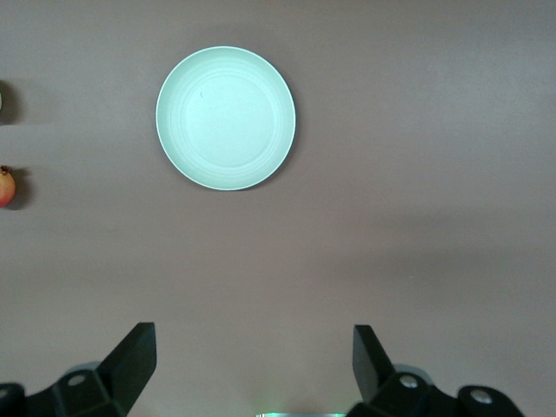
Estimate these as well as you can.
Input: If you stretched a string from the pomegranate near (5, 187) straight to the green plate near (226, 117), how long would it be? Answer in inches.
Output: About 15.3 inches.
